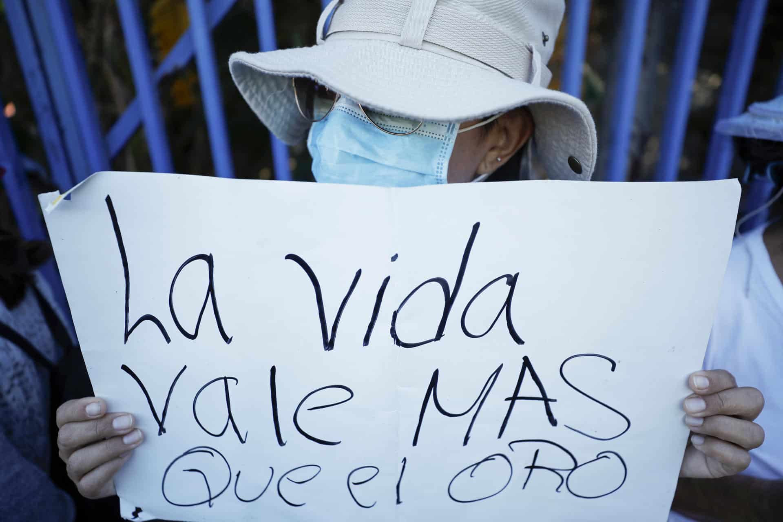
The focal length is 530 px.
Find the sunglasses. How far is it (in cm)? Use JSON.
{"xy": [327, 98], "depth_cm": 45.8}
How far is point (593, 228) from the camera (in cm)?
34.8
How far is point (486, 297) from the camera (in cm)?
36.2
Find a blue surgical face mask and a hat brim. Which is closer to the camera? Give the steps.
Blue surgical face mask: pixel (377, 151), depth ≈ 41.7 cm
Hat brim: pixel (414, 96), depth ≈ 37.0 cm
Comparison: 37.0 < 41.7
Closer to the camera: hat brim
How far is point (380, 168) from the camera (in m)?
0.421
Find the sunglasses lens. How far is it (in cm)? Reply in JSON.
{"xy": [392, 122], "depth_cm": 40.9}
